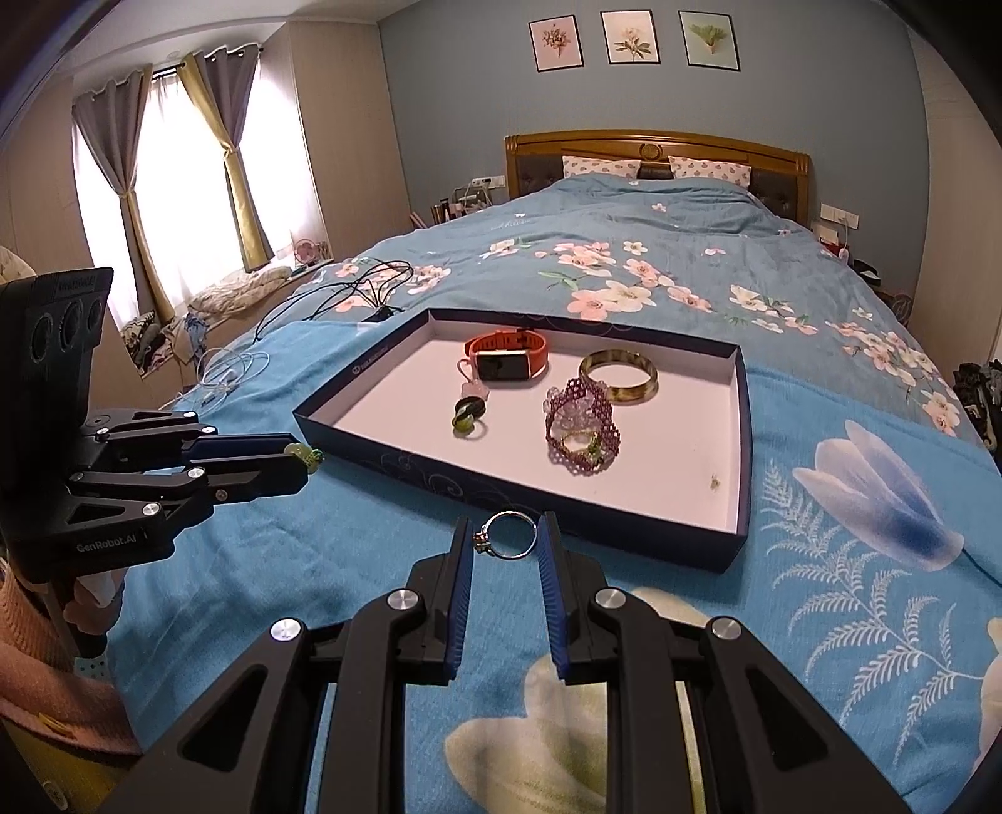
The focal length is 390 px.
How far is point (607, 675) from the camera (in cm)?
6.7
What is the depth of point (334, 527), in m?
0.21
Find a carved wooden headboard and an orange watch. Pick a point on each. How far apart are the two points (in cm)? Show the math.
Carved wooden headboard: at (533, 156), depth ≈ 186.5 cm
Orange watch: at (502, 354), depth ≈ 29.0 cm
Offset in the image plane ≈ 161.0 cm
Depth offset = 186.5 − 29.0 = 157.5 cm
Straight-line distance = √(offset in the image plane² + depth offset²) = √(161.0² + 157.5²) = 225.2 cm
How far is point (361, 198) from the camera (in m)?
2.20
